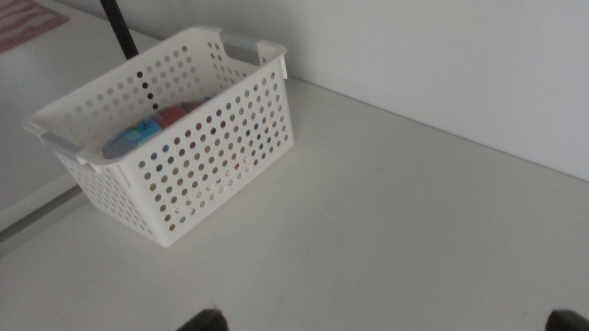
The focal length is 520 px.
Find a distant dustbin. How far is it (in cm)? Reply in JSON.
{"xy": [166, 138], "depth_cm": 54.6}
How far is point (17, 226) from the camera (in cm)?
68.2
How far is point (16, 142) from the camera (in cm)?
80.2
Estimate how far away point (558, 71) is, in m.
0.555
